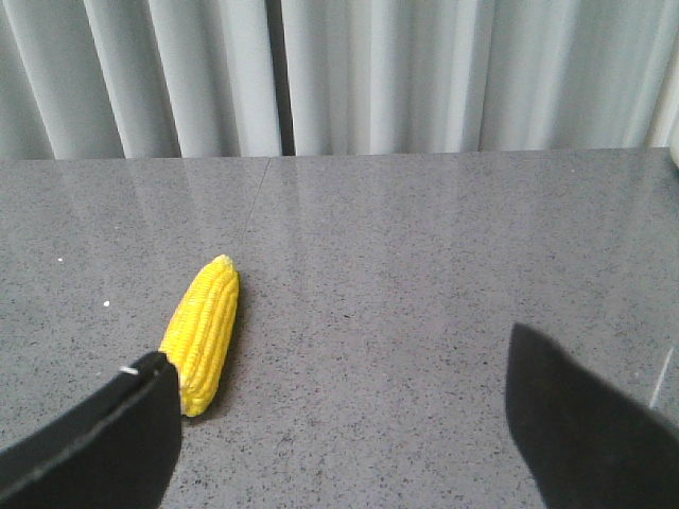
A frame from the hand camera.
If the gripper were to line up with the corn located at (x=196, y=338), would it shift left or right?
left

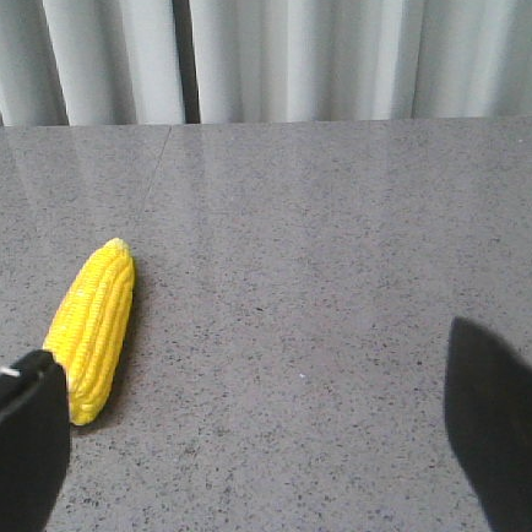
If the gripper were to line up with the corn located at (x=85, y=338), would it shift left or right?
left

